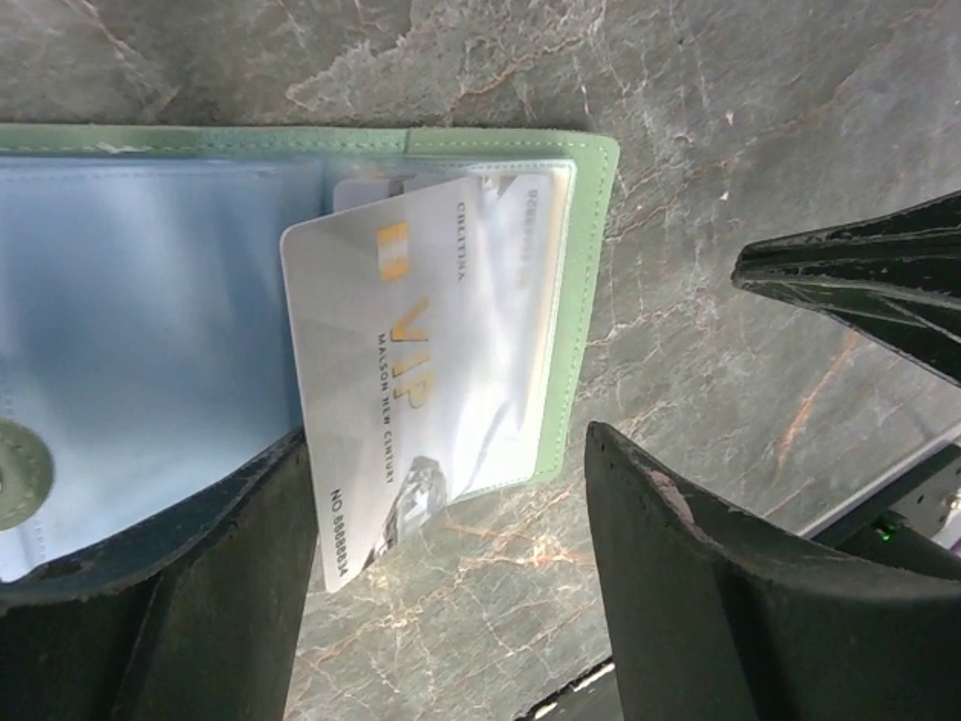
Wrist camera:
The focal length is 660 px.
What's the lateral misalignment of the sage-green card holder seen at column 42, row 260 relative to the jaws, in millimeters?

Left 75 mm.

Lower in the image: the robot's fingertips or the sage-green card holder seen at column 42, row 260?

The robot's fingertips.

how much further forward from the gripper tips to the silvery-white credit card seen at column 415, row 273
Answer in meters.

0.027 m.

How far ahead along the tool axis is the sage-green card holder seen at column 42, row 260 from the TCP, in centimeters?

1.0 cm.

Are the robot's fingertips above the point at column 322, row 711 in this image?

Yes.

